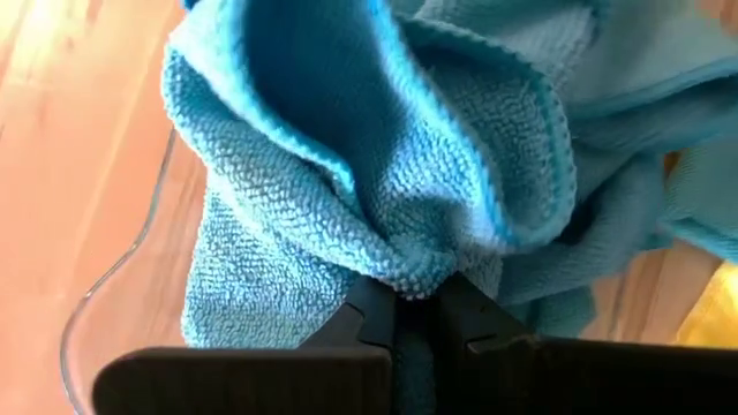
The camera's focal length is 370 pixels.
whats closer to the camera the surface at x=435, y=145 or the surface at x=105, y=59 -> surface at x=435, y=145
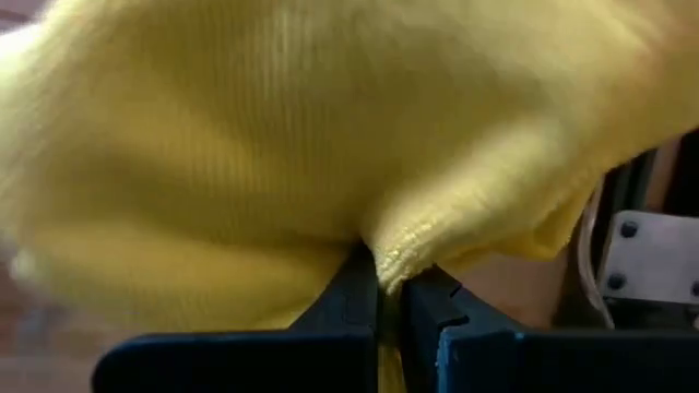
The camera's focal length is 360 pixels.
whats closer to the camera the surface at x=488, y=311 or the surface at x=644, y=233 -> surface at x=488, y=311
